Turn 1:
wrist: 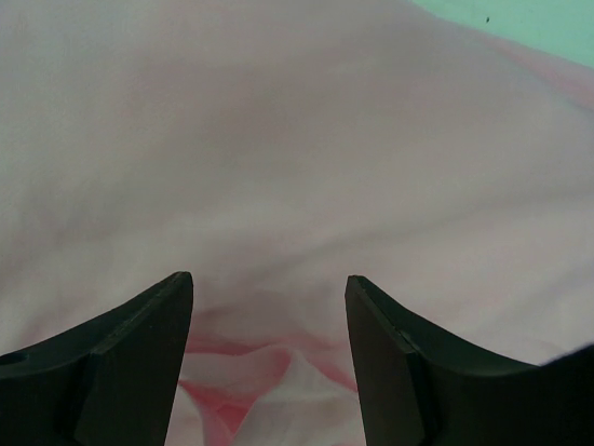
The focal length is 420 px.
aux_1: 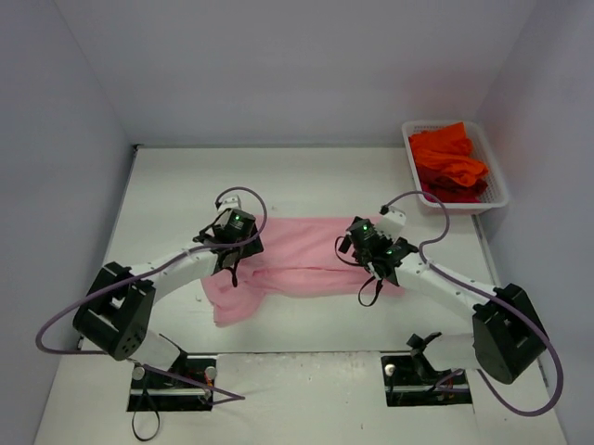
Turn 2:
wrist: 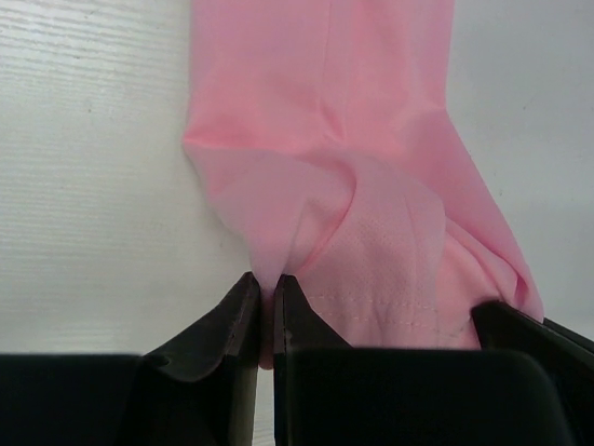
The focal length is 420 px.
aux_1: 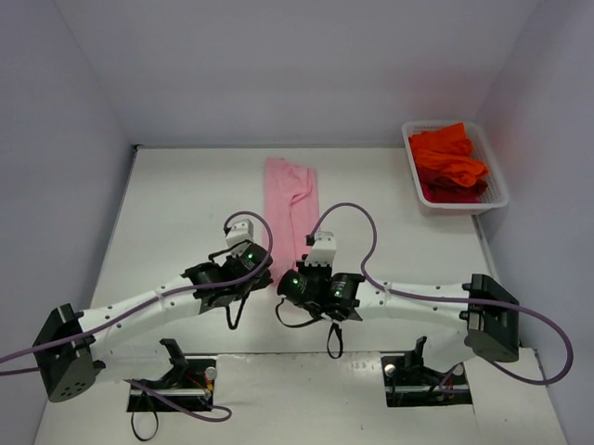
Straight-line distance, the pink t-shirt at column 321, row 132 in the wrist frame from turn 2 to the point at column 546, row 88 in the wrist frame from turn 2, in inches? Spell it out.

Eight inches.

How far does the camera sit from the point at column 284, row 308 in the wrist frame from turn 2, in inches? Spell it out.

Four inches.

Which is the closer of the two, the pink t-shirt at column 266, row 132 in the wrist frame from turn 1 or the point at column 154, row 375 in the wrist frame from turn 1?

The point at column 154, row 375 in the wrist frame from turn 1.

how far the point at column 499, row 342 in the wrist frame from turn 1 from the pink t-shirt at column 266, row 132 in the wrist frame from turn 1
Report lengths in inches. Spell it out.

Six inches.

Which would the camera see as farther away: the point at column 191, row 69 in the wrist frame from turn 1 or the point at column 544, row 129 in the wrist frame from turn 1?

The point at column 544, row 129 in the wrist frame from turn 1.

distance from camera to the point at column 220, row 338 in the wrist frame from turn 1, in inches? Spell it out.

Seven inches.

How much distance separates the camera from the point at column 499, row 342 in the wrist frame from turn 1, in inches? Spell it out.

Nine inches.

